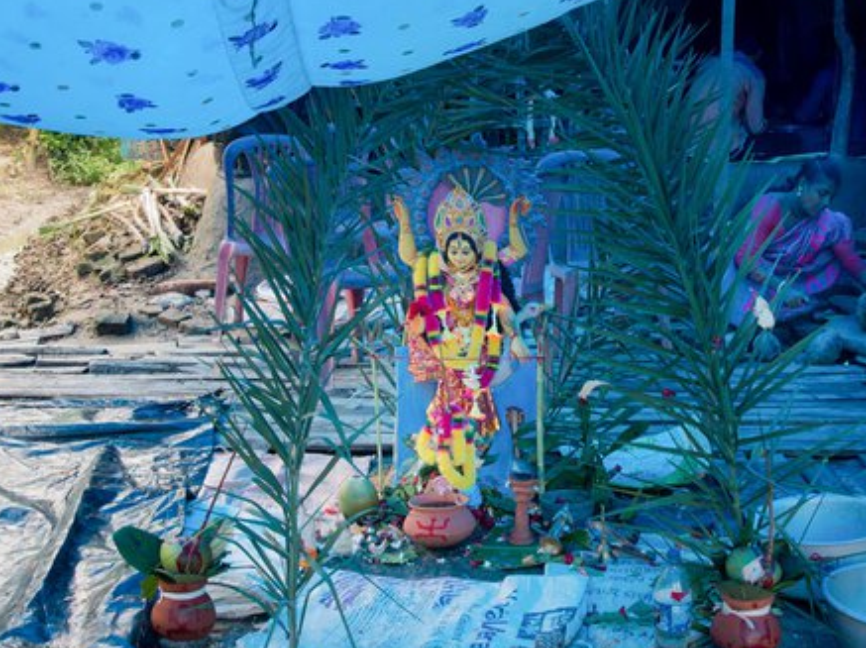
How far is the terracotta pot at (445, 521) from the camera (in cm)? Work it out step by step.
Edges: (402, 524), (478, 524)
Real size ~ 30.5 cm
Size in the image = 478 - 402 = 76 px
Focal length ~ 1170 px
Depth = focal length * real size / size in the image = 1170 * 30.5 / 76 = 469.5 cm
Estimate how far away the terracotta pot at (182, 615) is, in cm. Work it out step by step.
Edges: (149, 612), (216, 612)
Real size ~ 23.0 cm
Size in the image = 216 - 149 = 67 px
Depth = focal length * real size / size in the image = 1170 * 23.0 / 67 = 401.6 cm
